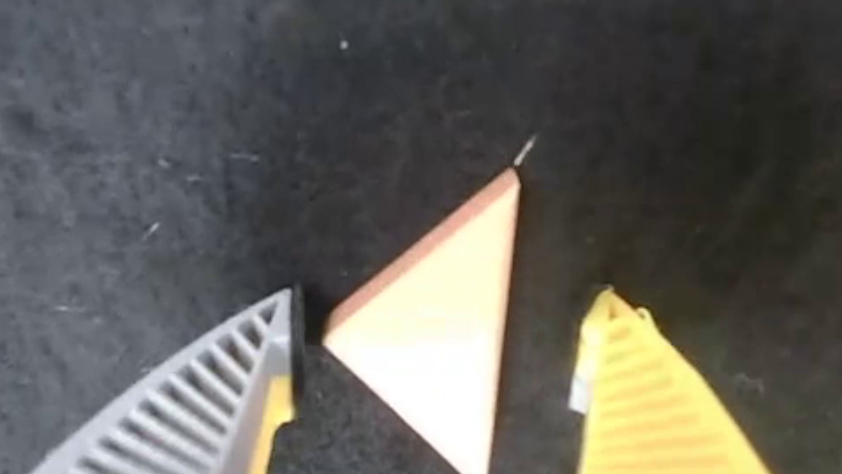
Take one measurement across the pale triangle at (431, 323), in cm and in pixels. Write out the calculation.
Real size ≈ 2.4 cm
Edge pixels: (331, 312), (503, 331)
Apparent size = √((503 − 331)² + (331 − 312)²) = 173 px
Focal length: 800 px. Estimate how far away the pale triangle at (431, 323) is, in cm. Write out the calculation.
Distance = focal length × real size ÷ apparent size = 800 × 2.4 ÷ 173 = 11.1 cm
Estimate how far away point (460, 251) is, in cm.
10.6
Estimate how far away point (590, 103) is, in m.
0.100
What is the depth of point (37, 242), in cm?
11.1
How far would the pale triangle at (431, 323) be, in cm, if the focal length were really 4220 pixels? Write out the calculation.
Distance = focal length × real size ÷ apparent size = 4220 × 2.4 ÷ 173 = 58.5 cm
